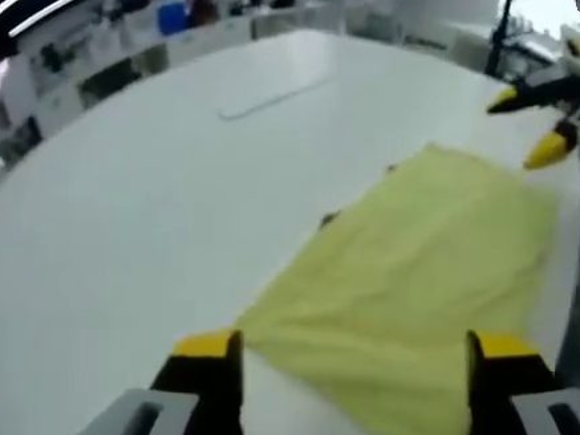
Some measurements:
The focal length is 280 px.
**Measure the straight-line distance from the wide white counter at pixel 117,210 to the spot at 150,238.**
About 99 millimeters

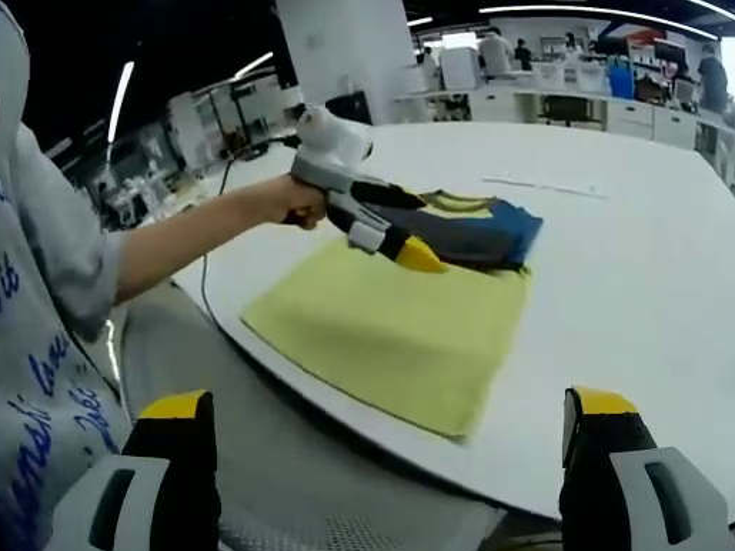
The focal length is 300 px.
**Measure the straight-line distance from the spot at 386,436 to the spot at 261,220.**
About 249 millimeters

